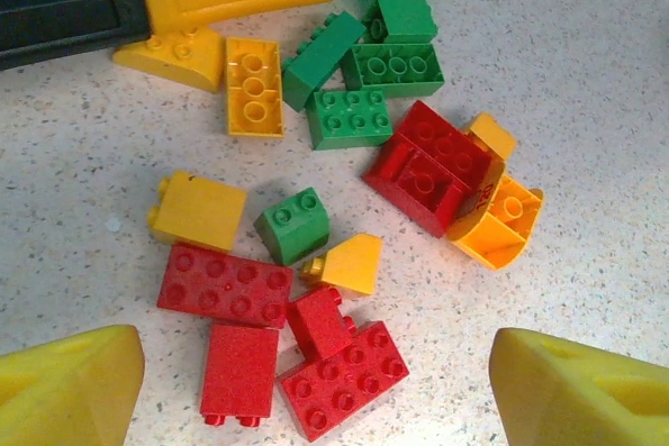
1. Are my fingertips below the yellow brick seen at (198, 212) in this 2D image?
Yes.
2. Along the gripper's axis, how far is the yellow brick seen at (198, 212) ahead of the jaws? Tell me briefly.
11.7 cm along the approach axis.
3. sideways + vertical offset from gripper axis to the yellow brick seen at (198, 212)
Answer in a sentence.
You'd move 5.8 cm to the left and 3.4 cm down.
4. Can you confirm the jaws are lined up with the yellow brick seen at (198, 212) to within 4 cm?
no
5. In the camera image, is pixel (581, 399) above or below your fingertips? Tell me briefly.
In the camera image, pixel (581, 399) is below the fingertips.
